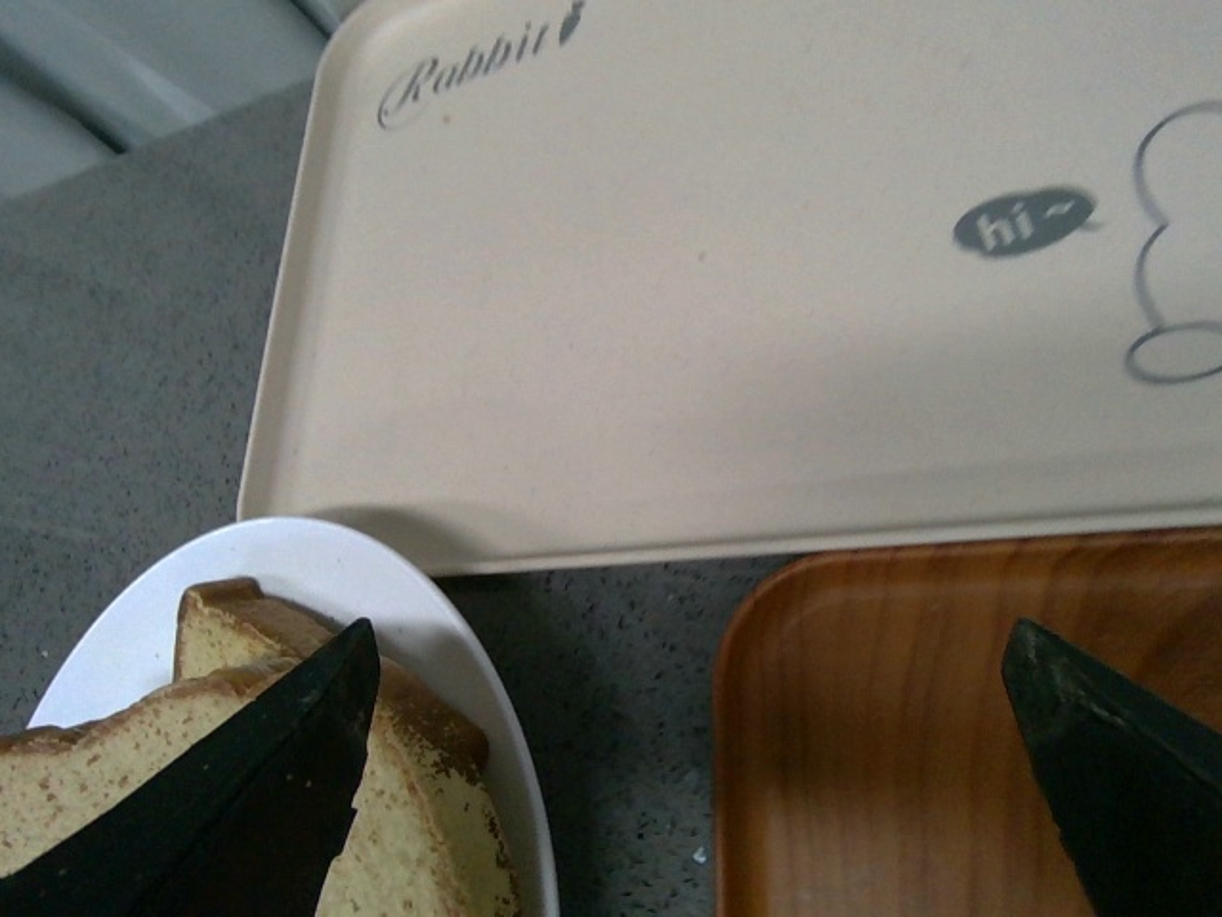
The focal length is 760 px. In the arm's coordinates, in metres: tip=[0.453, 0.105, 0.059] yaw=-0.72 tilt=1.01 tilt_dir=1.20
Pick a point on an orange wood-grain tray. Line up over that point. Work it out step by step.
Orange wood-grain tray: at (875, 793)
Going straight down, the gripper lands at: (837, 702)
Error right in the picture ≈ 0.007 m
Error up in the picture ≈ -0.020 m
Picture right, in the arm's axes = (cos(yaw), sin(yaw)) = (cos(-0.72), sin(-0.72)) = (0.752, -0.659)
Picture up, in the arm's axes = (-sin(yaw), cos(yaw)) = (0.659, 0.752)
Move = error right × picture right + error up × picture up = 0.007 × (0.752, -0.659) + (-0.020) × (0.659, 0.752) = (-0.008, -0.020) m
Target = tip + move = (0.453, 0.105) + (-0.008, -0.020) = (0.445, 0.085) m
Distance to move = √((-0.008)² + (-0.020)²) = 0.022 m
Lined up before moving (within 0.02 m)? 0.022 ≥ 0.02, so no
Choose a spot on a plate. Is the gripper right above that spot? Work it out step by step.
Plate: at (319, 564)
Going straight down, the gripper lands at: (837, 702)
Error right in the picture ≈ -0.138 m
Error up in the picture ≈ 0.040 m
Picture right, in the arm's axes = (cos(yaw), sin(yaw)) = (cos(-0.72), sin(-0.72)) = (0.752, -0.659)
Picture up, in the arm's axes = (-sin(yaw), cos(yaw)) = (0.659, 0.752)
Move = error right × picture right + error up × picture up = -0.138 × (0.752, -0.659) + 0.040 × (0.659, 0.752) = (-0.077, 0.121) m
Target = tip + move = (0.453, 0.105) + (-0.077, 0.121) = (0.376, 0.226) m
Distance to move = √((-0.077)² + 0.121²) = 0.143 m
Lined up (within 0.02 m)? 0.143 ≥ 0.02, so no
